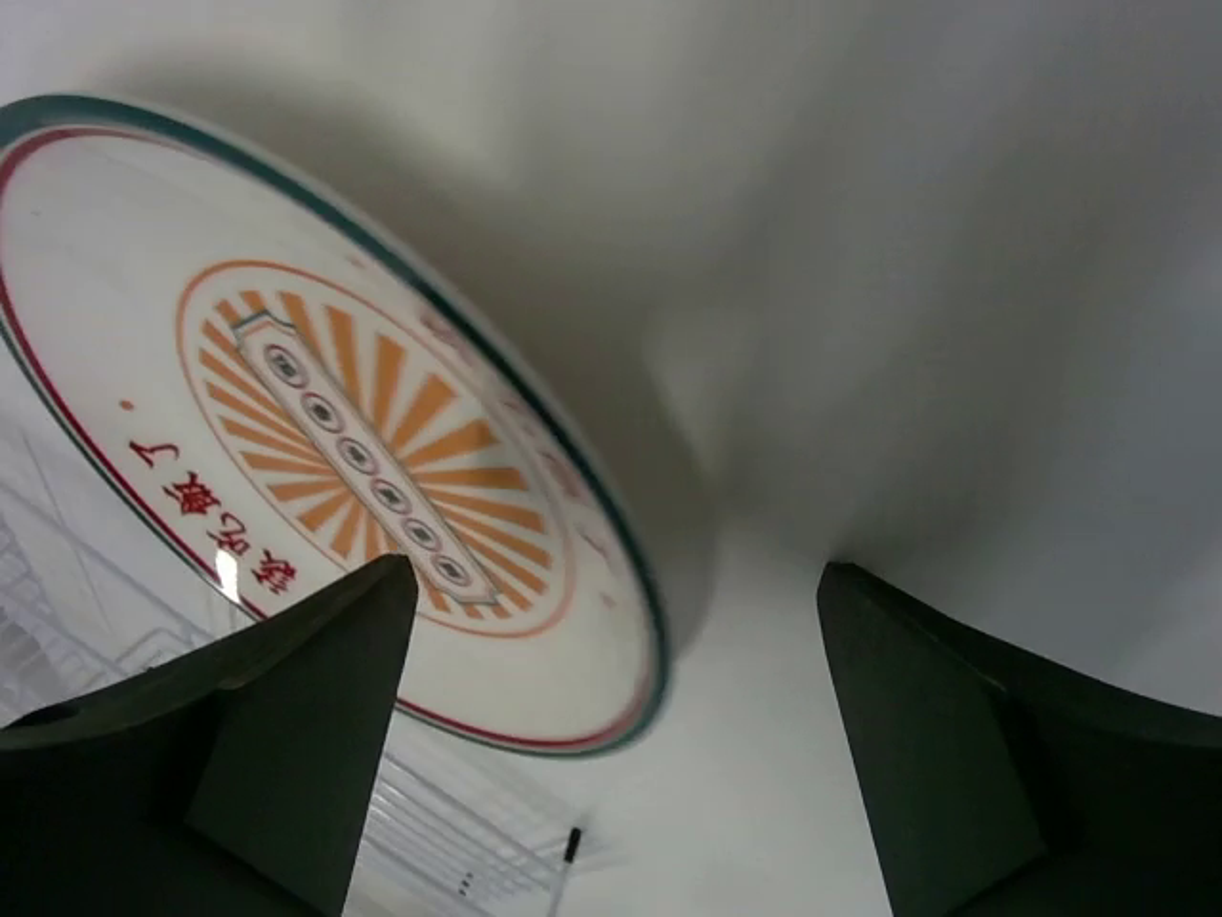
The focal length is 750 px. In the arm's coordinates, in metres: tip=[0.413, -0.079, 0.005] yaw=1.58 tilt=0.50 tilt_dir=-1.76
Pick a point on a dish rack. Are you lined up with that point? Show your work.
Dish rack: at (464, 839)
Going straight down, the gripper lands at: (654, 513)
Gap right in the picture ≈ -0.116 m
Gap up in the picture ≈ -0.344 m
Picture right, in the arm's axes = (cos(yaw), sin(yaw)) = (cos(1.58), sin(1.58)) = (-0.009, 1.000)
Picture up, in the arm's axes = (-sin(yaw), cos(yaw)) = (-1.000, -0.009)
Move = gap right × picture right + gap up × picture up = -0.116 × (-0.009, 1.000) + (-0.344) × (-1.000, -0.009) = (0.345, -0.113) m
Goal = tip + move = (0.413, -0.079) + (0.345, -0.113) = (0.758, -0.192) m
Length of the move = √(0.345² + (-0.113)²) = 0.363 m
Lined up (within 0.02 m)? 0.363 ≥ 0.02, so no
